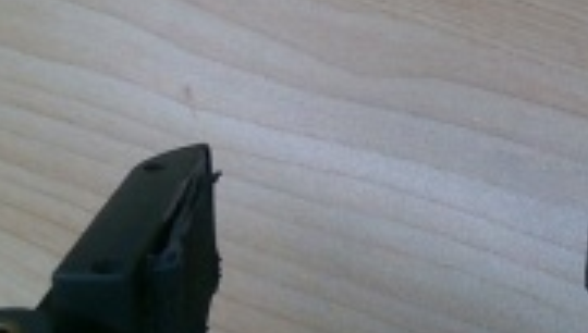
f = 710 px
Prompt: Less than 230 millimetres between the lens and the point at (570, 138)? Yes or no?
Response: Yes

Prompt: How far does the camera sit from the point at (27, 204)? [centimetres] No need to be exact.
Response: 17 centimetres

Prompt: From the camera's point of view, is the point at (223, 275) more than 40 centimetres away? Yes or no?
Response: No

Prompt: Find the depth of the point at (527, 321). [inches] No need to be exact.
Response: 5 inches

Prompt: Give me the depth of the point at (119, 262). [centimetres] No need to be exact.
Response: 7 centimetres

